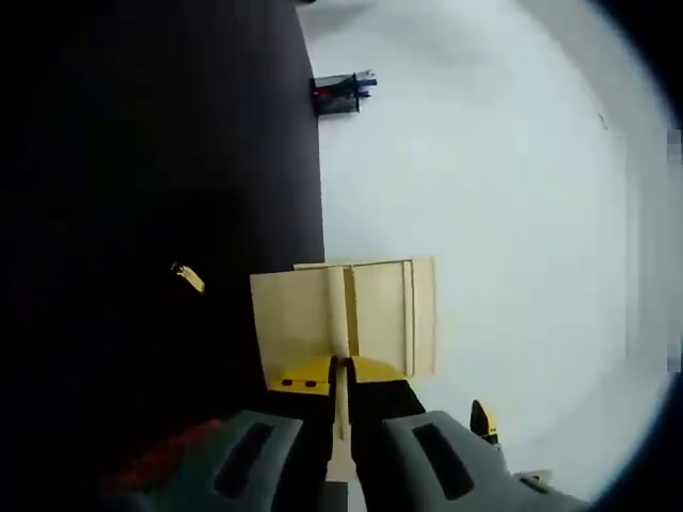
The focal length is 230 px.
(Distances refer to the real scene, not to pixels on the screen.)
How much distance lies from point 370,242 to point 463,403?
45.4cm

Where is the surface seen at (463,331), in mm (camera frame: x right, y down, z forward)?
(250, 159, 415)

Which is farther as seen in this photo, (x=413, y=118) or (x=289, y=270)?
(x=413, y=118)

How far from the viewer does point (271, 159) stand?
6.99 inches

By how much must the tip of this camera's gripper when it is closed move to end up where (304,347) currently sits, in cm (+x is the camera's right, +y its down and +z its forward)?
(-2.0, -0.2, -1.1)

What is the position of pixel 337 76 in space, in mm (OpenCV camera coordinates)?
(-17, -364, 351)

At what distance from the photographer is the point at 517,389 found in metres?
0.396

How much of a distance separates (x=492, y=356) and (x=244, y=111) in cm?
60.1

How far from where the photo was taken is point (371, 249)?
435 mm

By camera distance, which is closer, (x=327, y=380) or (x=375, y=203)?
(x=327, y=380)

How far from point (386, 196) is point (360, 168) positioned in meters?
0.083

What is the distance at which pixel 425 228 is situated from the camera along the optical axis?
429mm

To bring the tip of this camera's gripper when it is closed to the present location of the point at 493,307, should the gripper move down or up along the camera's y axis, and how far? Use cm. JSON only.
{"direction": "down", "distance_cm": 6.3}

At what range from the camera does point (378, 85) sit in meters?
0.445

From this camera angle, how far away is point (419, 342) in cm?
20.0

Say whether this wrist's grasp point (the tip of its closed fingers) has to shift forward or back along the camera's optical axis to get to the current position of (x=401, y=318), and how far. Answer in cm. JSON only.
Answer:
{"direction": "forward", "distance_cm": 7.9}

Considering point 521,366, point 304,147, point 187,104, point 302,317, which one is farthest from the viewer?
point 521,366

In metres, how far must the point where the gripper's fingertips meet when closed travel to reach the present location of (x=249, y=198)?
0.108

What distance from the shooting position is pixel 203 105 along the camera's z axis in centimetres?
7.5

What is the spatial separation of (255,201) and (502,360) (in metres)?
0.584

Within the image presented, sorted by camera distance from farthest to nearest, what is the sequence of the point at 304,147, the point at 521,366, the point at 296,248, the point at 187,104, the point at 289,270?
the point at 521,366, the point at 304,147, the point at 296,248, the point at 289,270, the point at 187,104

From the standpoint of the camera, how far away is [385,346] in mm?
201

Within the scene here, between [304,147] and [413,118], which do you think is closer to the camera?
[304,147]

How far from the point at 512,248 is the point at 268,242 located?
50.4 centimetres

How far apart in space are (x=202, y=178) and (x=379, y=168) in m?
0.407

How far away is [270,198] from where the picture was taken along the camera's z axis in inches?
6.94

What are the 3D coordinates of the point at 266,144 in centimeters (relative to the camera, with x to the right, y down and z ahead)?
(-6.7, -9.3, 16.4)
